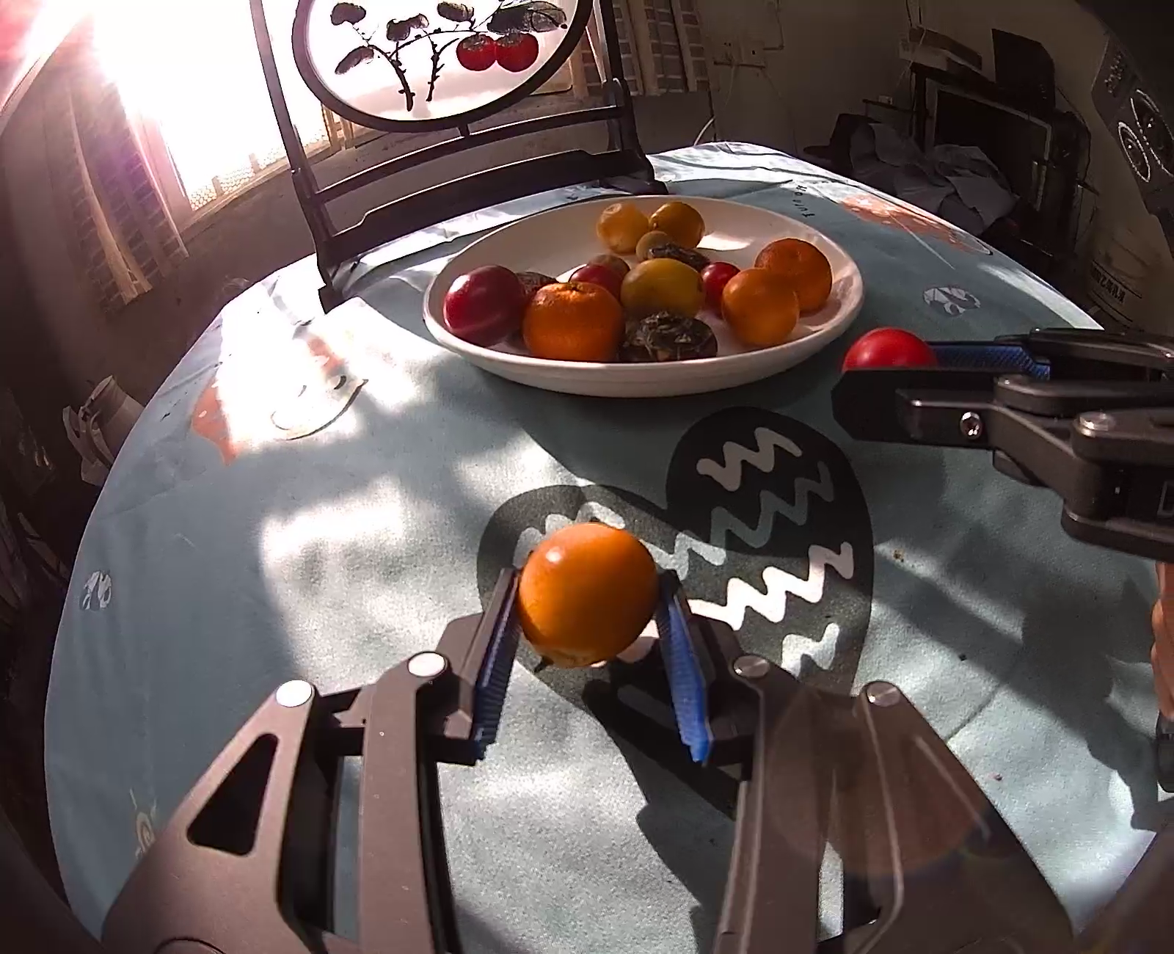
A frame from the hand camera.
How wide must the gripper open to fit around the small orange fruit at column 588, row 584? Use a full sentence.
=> The span of the small orange fruit at column 588, row 584 from edge to edge is 3.7 cm.
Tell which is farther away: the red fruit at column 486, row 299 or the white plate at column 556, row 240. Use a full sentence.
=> Between the red fruit at column 486, row 299 and the white plate at column 556, row 240, the more distant from the lens is the white plate.
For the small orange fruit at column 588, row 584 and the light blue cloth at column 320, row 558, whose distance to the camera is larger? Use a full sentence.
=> Checking the small orange fruit at column 588, row 584 against the light blue cloth at column 320, row 558, the farther from the camera turns out to be the light blue cloth.
